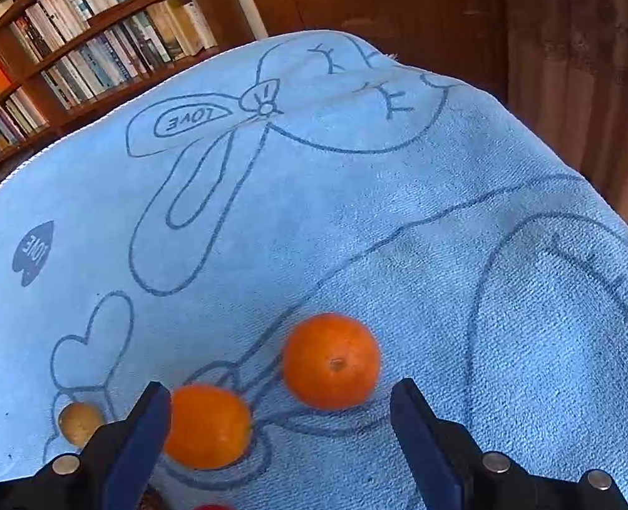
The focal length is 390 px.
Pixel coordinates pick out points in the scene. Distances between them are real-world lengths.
Query: Tell me the distance between point (101, 77) and point (154, 29).
Result: 310 millimetres
Query: Point (180, 368) or point (501, 82), which one's closer?
Result: point (180, 368)
Query: Which is farther from the spot the photo was taken from, point (575, 435) or point (101, 77)?
Result: point (101, 77)
Query: Which of these two is further from the camera: point (513, 365), point (174, 132)?
Result: point (174, 132)
Query: From where this photo was taken, how far away is point (154, 29)?
Result: 1004 millimetres
Query: Can you estimate how far point (513, 365) is from point (174, 132)?
Result: 328 millimetres
Query: Point (180, 368) is how far from point (501, 82)?
Result: 1401 millimetres
